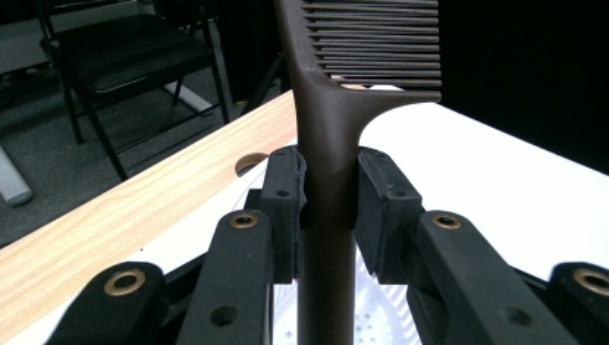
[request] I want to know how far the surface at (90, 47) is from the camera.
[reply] Estimated at 38.0 inches.
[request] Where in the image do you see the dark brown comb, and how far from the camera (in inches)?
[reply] (327, 135), 3.9 inches
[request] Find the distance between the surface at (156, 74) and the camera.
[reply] It's 37.3 inches away.
